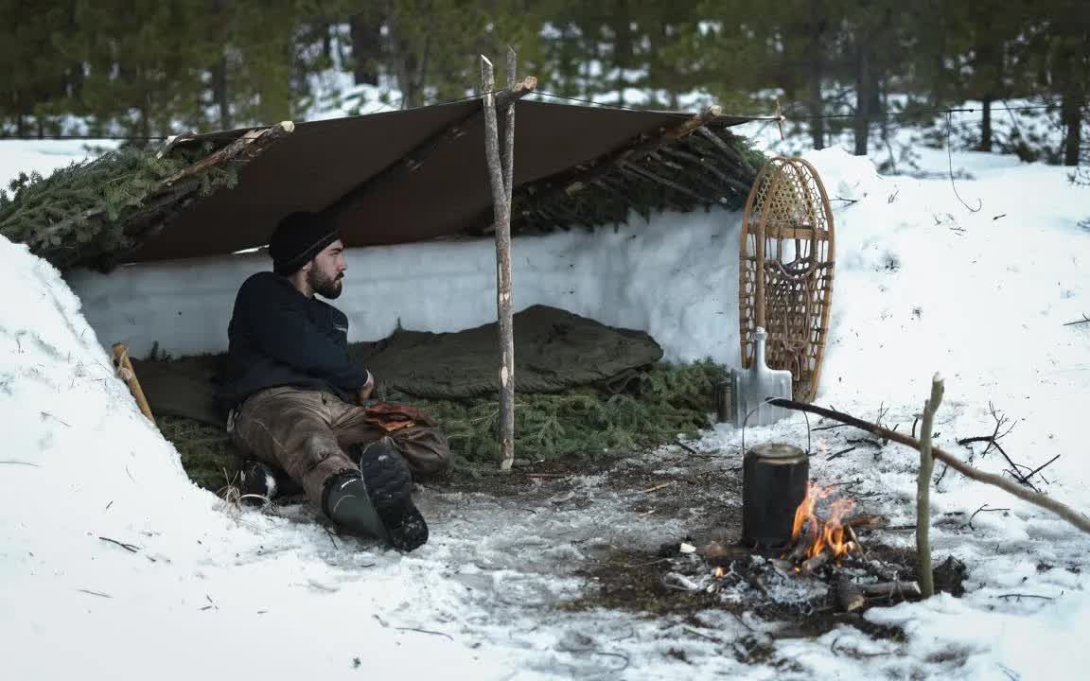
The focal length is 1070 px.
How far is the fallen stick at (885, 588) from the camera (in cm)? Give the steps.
Edge pixels: (859, 587), (920, 588)
Physical size ~ 21.7 cm
Apparent size = sqrt((920 - 859)**2 + (588 - 587)**2) = 61 px
Depth = focal length * physical size / apparent size = 1070 * 21.7 / 61 = 380.6 cm
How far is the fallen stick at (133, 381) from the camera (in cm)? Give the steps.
Edge pixels: (119, 343), (151, 422)
Physical size ~ 39.4 cm
Apparent size = sqrt((151 - 119)**2 + (422 - 343)**2) = 85 px
Depth = focal length * physical size / apparent size = 1070 * 39.4 / 85 = 496.0 cm
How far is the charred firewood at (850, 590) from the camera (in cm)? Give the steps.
Edge pixels: (844, 574), (845, 612)
Physical size ~ 13.1 cm
Apparent size = sqrt((845 - 844)**2 + (612 - 574)**2) = 38 px
Depth = focal length * physical size / apparent size = 1070 * 13.1 / 38 = 368.9 cm
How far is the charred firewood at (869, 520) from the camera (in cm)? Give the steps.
Edge pixels: (844, 520), (888, 522)
Physical size ~ 18.7 cm
Apparent size = sqrt((888 - 844)**2 + (522 - 520)**2) = 44 px
Depth = focal length * physical size / apparent size = 1070 * 18.7 / 44 = 454.8 cm
